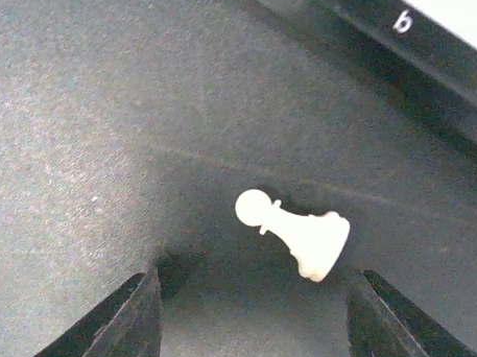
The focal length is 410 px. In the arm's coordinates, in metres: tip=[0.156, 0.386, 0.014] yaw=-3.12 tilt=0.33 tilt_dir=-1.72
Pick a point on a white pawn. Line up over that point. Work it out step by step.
White pawn: at (294, 236)
Where the gripper would land: (254, 289)
Error right in the image ≈ 0.009 m
Error up in the image ≈ 0.013 m
Image right, in the arm's axes = (cos(yaw), sin(yaw)) = (cos(-3.12), sin(-3.12)) = (-1.000, -0.022)
Image up, in the arm's axes = (-sin(yaw), cos(yaw)) = (0.022, -1.000)
Move = error right · image right + error up · image up = 0.009 · (-1.000, -0.022) + 0.013 · (0.022, -1.000) = (-0.009, -0.013) m
Goal = tip + move = (0.156, 0.386) + (-0.009, -0.013) = (0.147, 0.373) m
Length of the move = √((-0.009)² + (-0.013)²) = 0.016 m
Already lined up (within 0.02 m)? 0.016 < 0.02, so yes
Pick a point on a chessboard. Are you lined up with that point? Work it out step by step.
Chessboard: at (414, 56)
Where the gripper would land: (254, 289)
Error right in the image ≈ 0.029 m
Error up in the image ≈ 0.052 m
Image right, in the arm's axes = (cos(yaw), sin(yaw)) = (cos(-3.12), sin(-3.12)) = (-1.000, -0.022)
Image up, in the arm's axes = (-sin(yaw), cos(yaw)) = (0.022, -1.000)
Move = error right · image right + error up · image up = 0.029 · (-1.000, -0.022) + 0.052 · (0.022, -1.000) = (-0.028, -0.053) m
Goal = tip + move = (0.156, 0.386) + (-0.028, -0.053) = (0.128, 0.333) m
Length of the move = √((-0.028)² + (-0.053)²) = 0.060 m
Lined up (within 0.02 m)? 0.060 ≥ 0.02, so no
